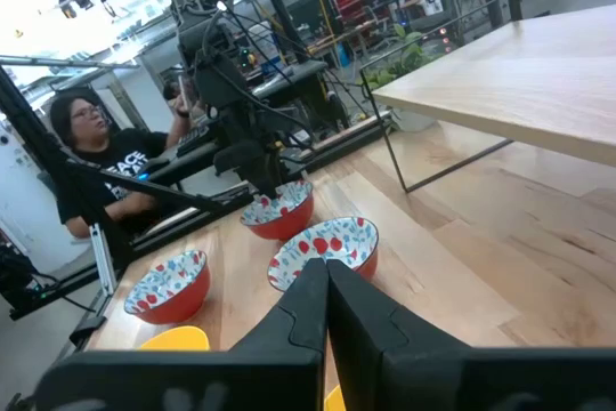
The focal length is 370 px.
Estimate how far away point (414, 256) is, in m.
0.394
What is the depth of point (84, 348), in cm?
54.2
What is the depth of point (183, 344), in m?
0.372
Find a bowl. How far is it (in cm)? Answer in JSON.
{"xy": [164, 303], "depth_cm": 43.2}
